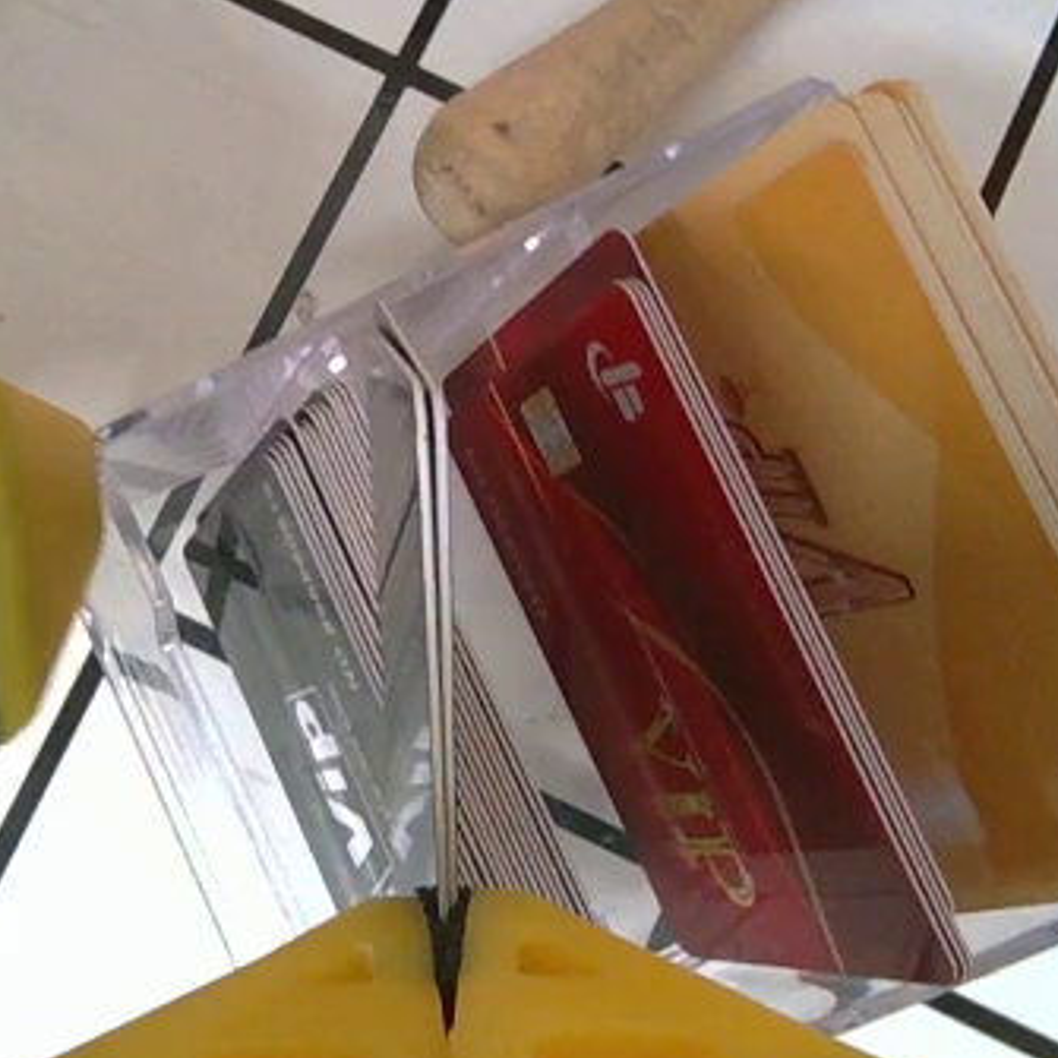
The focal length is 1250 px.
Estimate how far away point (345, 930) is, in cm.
8.4
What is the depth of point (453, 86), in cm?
21.1
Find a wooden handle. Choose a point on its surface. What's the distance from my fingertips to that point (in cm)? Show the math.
Where the fingertips would meet: pixel (449, 972), depth ~ 9.3 cm
Wooden handle: pixel (532, 134), depth ~ 16.5 cm
Ahead = object depth - fingertip depth = 16.5 - 9.3 = 7.2 cm
Right of the fingertips ~ 1.2 cm
Down from the fingertips ~ -8.4 cm
Distance = sqrt(ahead**2 + right**2 + down**2) = sqrt(7.2**2 + 1.2**2 + (-8.4)**2) = 11.1 cm
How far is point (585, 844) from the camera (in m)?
0.20
